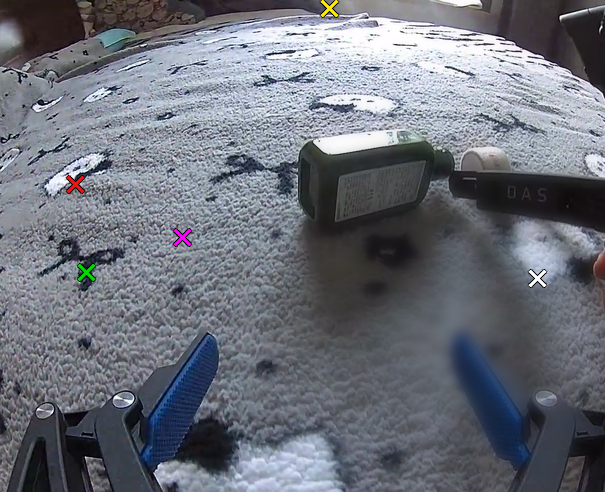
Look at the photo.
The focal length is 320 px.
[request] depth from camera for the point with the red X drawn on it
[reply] 9.7 in
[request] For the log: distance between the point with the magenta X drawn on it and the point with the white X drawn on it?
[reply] 8.5 in
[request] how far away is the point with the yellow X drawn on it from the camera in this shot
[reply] 47.2 in
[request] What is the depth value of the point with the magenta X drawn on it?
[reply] 7.4 in
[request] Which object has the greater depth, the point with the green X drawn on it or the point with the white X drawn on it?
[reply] the point with the green X drawn on it
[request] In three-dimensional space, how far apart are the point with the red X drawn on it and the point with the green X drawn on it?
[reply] 5.4 in
